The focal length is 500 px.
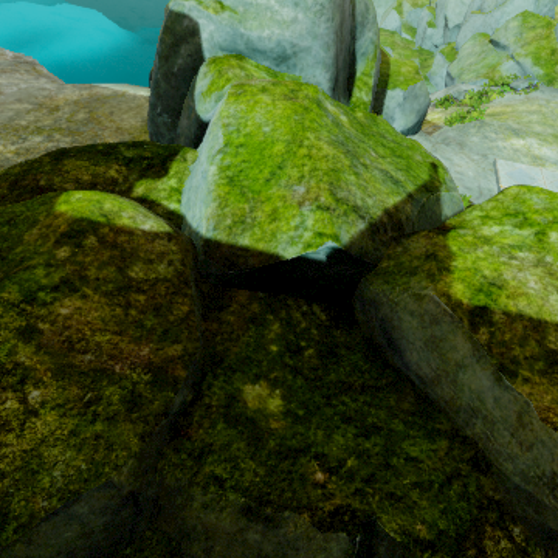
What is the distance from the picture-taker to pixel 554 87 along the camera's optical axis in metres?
16.1

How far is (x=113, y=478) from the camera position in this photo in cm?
291

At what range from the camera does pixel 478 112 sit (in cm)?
1409

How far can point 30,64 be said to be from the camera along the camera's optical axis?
85.8 ft

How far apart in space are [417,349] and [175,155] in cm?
303

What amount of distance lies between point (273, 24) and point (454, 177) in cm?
636

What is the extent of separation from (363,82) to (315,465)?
278 inches

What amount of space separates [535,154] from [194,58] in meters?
9.65

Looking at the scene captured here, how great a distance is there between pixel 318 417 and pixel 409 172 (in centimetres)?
268

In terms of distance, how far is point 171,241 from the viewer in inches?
151

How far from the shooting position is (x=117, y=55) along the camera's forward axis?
31.2 m

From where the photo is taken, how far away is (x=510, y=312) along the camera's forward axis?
3.26 m

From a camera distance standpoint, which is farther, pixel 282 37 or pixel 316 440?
pixel 282 37

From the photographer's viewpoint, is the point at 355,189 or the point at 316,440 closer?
the point at 316,440

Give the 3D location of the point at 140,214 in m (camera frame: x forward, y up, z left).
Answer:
(3.93, 0.52, 1.04)

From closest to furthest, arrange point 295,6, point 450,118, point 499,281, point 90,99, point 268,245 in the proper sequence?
1. point 499,281
2. point 268,245
3. point 295,6
4. point 450,118
5. point 90,99

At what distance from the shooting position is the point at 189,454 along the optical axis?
3157 millimetres

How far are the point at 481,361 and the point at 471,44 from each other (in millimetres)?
21729

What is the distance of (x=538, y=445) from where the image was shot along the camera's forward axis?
295 centimetres

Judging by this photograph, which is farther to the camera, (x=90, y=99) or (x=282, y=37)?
(x=90, y=99)

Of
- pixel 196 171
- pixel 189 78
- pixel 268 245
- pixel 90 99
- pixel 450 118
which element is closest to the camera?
pixel 268 245

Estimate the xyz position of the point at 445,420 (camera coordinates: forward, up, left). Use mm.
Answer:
(3394, -925, -1131)

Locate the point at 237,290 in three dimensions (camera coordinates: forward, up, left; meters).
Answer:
(3.87, -0.06, 0.29)
